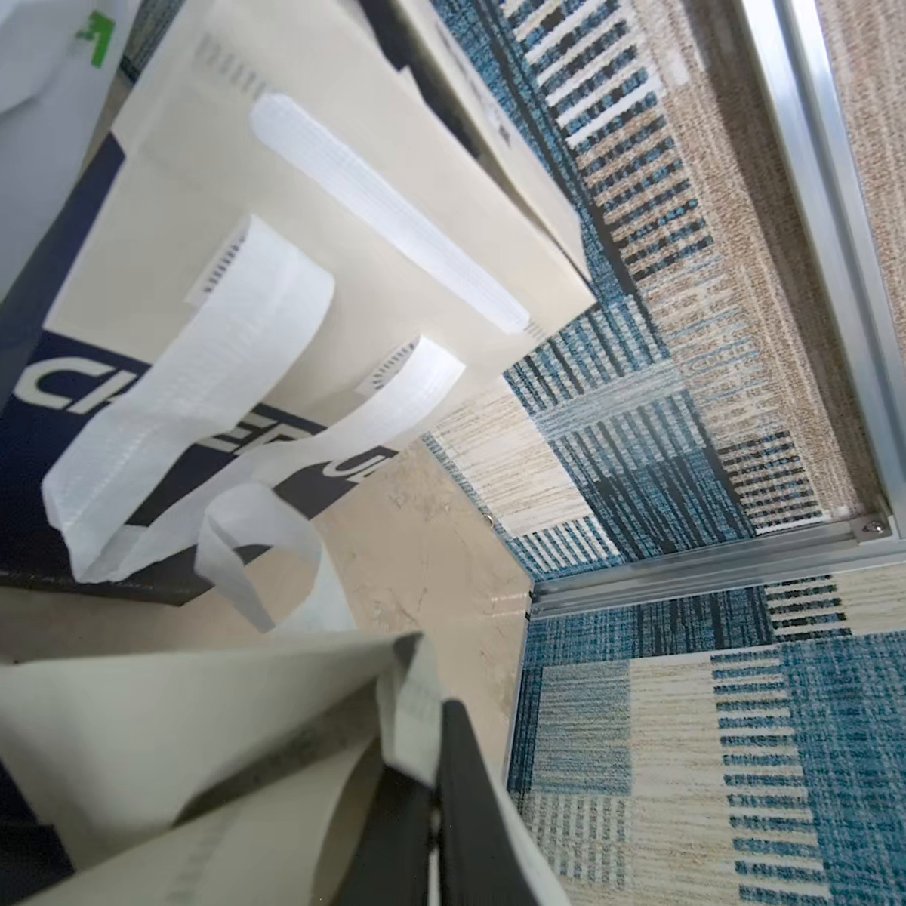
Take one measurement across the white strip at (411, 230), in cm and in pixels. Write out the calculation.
Physical size ~ 9.1 cm
Edges: (255, 103), (527, 325)
Size in pixels = sqrt((527 - 255)**2 + (325 - 103)**2) = 351 px
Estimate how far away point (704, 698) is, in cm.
50.2
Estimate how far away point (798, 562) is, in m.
0.508
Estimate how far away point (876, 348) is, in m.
0.360
